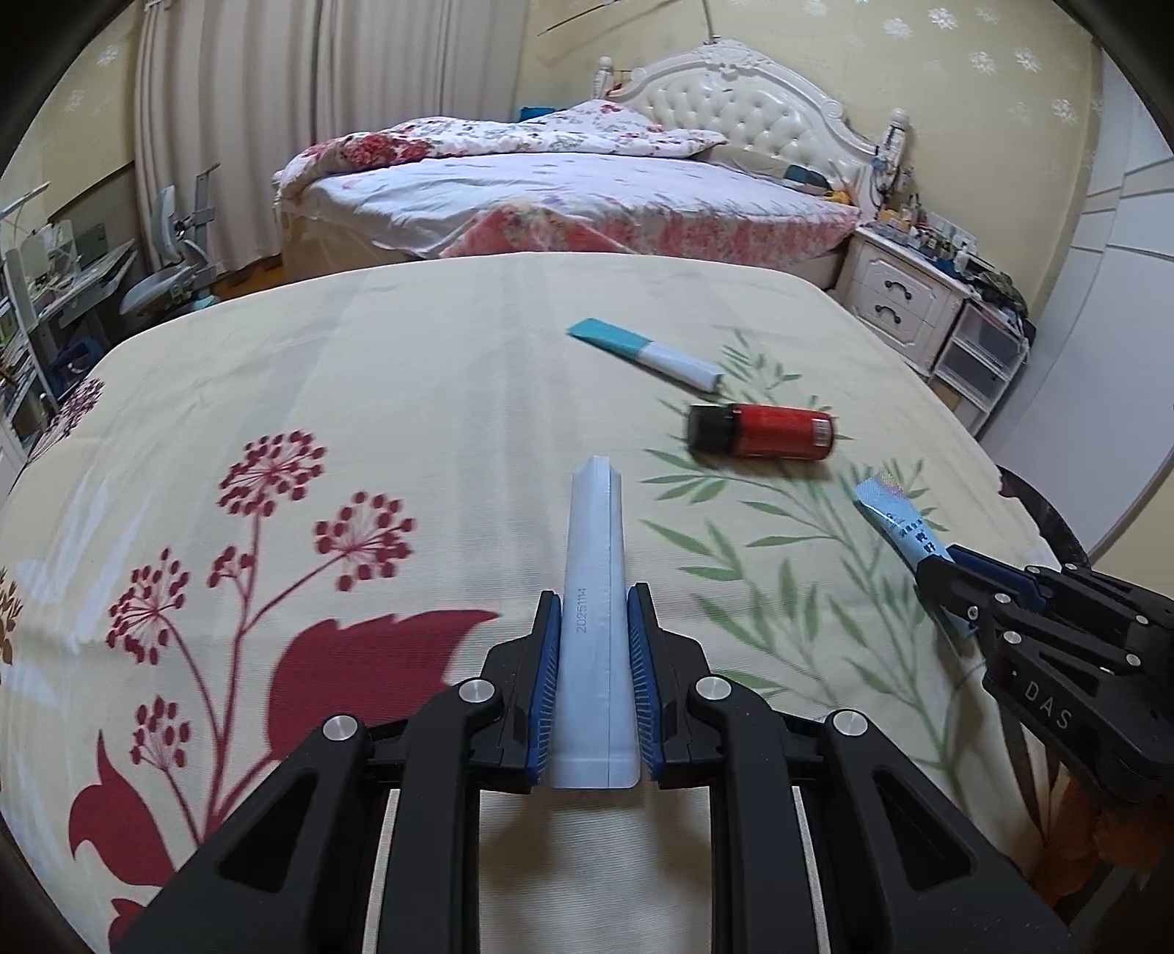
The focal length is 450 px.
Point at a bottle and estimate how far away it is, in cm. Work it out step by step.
Pixel: (731, 428)
Edge pixels: (760, 457), (762, 405)
Size in pixels = sqrt((762 - 760)**2 + (457 - 405)**2) = 52 px
Real size ~ 2.2 cm
Depth = focal length * real size / size in pixels = 450 * 2.2 / 52 = 19.0 cm
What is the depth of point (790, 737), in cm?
6.8
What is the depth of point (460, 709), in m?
0.07
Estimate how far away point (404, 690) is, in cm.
11.4
